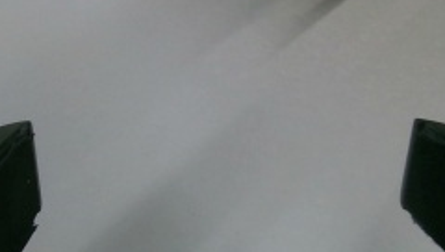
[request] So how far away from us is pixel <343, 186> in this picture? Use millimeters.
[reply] Approximately 172 millimeters.
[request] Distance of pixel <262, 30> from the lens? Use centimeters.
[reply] Approximately 20.9 centimeters.
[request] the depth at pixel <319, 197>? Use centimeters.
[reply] Approximately 16.7 centimeters.
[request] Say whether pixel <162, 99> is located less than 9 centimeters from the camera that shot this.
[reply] No.
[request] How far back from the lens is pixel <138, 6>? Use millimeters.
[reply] Approximately 203 millimeters.
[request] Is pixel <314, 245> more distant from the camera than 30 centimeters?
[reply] No.
